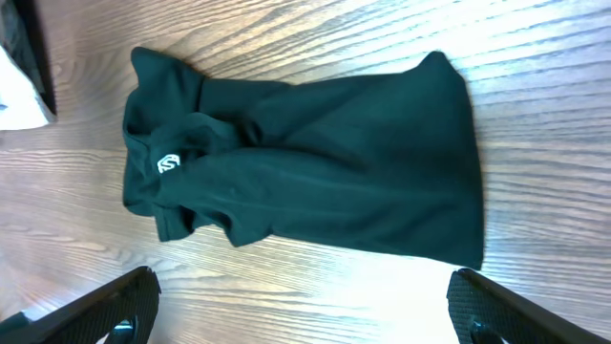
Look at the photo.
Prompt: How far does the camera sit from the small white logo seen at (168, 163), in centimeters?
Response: 27.9 cm

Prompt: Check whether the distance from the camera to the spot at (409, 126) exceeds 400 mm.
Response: no

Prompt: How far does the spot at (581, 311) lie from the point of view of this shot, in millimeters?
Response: 221 mm

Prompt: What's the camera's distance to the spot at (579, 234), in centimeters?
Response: 21.0 cm

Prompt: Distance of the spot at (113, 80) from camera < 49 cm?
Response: yes

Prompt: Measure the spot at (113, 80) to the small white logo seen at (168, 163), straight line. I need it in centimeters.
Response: 19.6 cm

